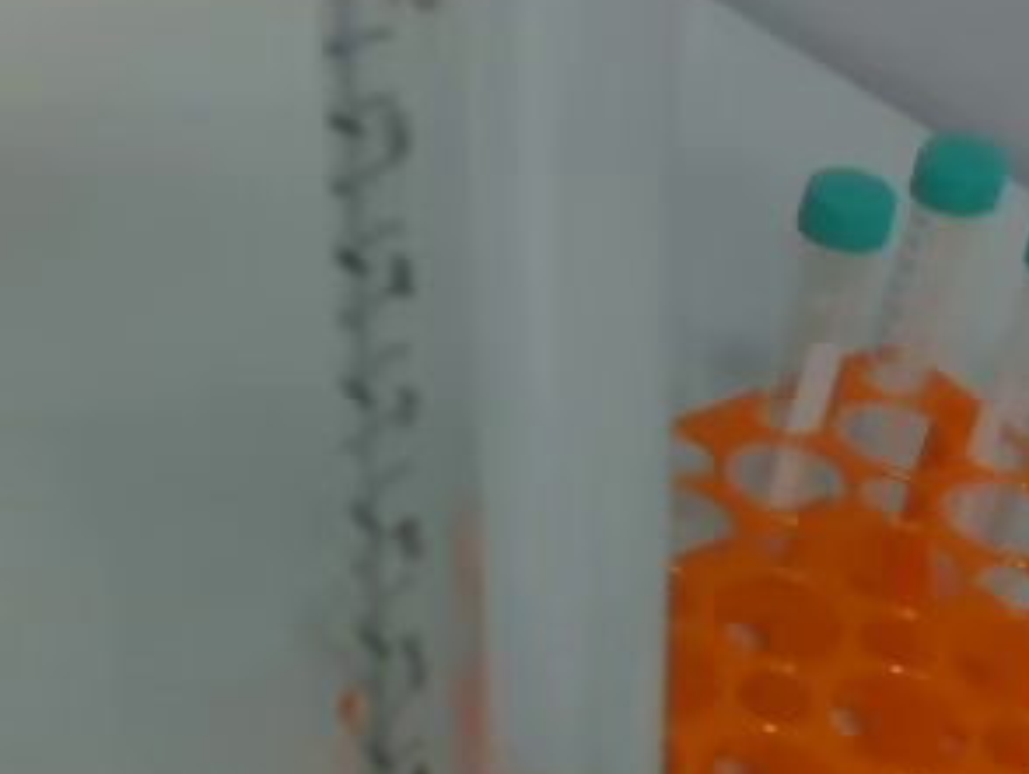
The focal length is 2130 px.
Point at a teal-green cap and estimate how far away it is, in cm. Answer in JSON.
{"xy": [848, 208], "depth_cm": 46.3}
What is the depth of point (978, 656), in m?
0.449
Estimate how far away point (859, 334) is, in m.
0.499
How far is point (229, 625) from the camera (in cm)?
50.3
